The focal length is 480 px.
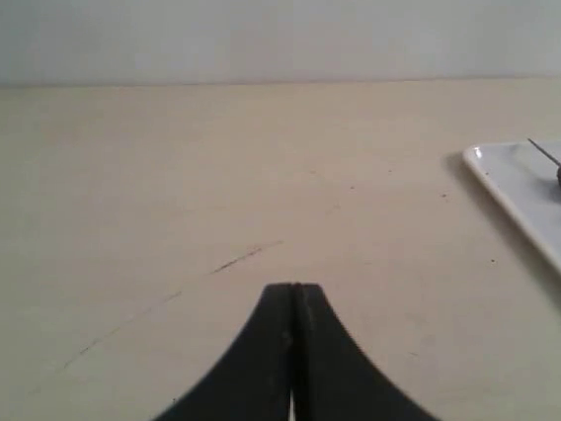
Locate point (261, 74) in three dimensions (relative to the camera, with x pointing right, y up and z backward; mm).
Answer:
(-27, 190, -673)

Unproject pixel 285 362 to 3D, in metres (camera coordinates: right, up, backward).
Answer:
(0.001, -0.026, -0.086)

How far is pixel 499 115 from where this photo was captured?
1.940 ft

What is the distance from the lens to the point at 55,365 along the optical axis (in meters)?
0.311

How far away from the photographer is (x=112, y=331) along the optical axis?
0.331m

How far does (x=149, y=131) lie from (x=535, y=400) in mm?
451

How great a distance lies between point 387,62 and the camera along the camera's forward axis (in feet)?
2.213

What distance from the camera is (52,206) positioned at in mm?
445

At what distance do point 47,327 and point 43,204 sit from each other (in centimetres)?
15.1

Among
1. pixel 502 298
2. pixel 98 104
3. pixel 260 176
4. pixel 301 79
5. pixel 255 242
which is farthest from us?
pixel 301 79

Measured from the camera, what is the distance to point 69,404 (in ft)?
0.952

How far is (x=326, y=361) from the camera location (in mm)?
83

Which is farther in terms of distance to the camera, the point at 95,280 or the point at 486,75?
the point at 486,75

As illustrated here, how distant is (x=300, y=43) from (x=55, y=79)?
334 millimetres

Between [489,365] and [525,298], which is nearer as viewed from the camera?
[489,365]

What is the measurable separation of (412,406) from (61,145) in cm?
53.9

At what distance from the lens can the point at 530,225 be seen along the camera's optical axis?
0.409 meters

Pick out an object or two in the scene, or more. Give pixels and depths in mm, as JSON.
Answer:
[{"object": "tray", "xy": [530, 207], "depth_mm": 438}]
